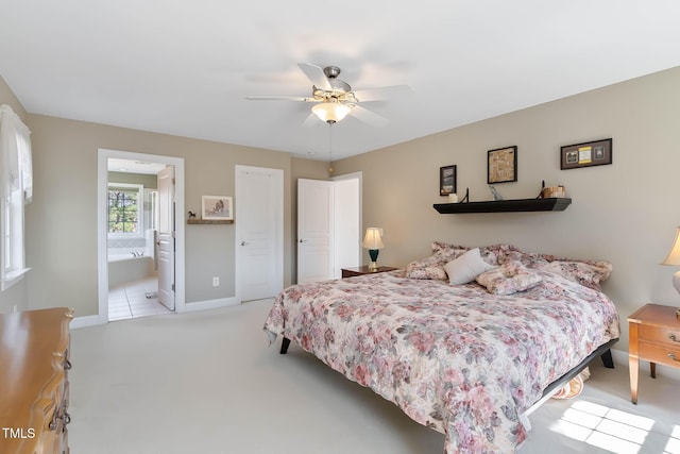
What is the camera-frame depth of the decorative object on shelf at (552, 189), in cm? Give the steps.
Opposite edges: (537, 195), (566, 195)
True size across the line of sight ≈ 26.8 cm
Size in the image = 566 − 537 = 29 px
Focal length ≈ 330 px
Depth = focal length × true size ÷ size in the image = 330 × 26.8 ÷ 29 = 305.0 cm
